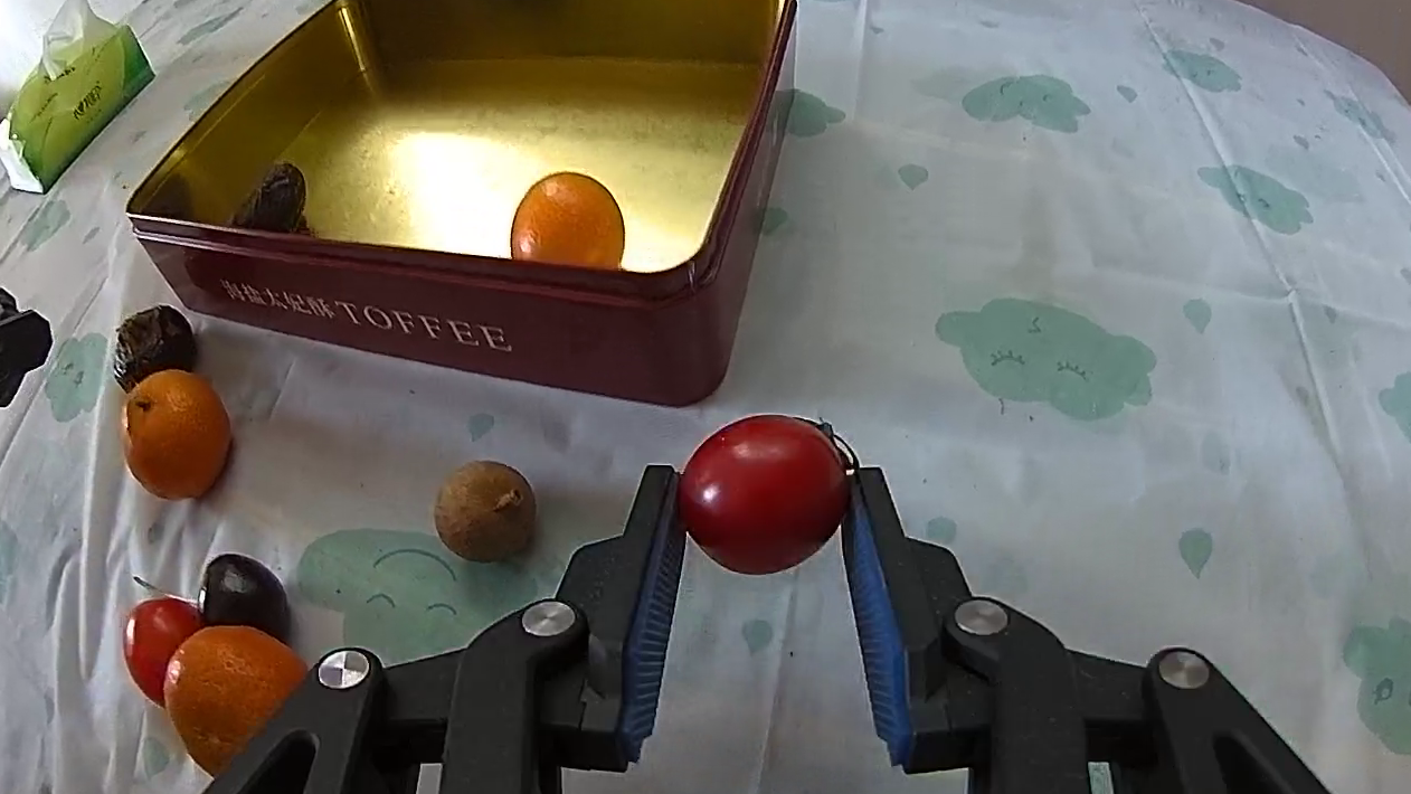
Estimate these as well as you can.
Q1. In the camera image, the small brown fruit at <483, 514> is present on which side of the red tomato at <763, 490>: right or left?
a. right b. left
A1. b

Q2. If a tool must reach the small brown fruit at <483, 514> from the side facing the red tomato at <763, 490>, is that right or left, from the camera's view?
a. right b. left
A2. a

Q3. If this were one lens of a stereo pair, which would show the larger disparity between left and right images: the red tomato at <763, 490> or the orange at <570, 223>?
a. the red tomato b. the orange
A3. a

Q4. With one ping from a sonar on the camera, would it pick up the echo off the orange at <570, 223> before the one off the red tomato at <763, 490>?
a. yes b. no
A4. b

